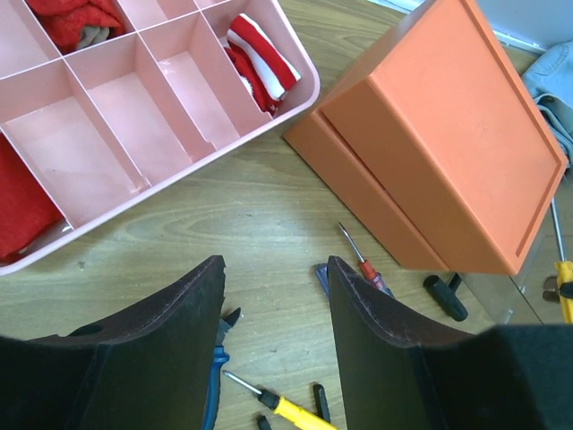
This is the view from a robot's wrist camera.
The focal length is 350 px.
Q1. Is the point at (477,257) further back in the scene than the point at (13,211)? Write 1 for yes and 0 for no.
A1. 1

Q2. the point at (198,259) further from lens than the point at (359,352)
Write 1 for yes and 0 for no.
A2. 1

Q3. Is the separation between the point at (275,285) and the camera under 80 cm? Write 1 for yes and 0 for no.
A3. 1

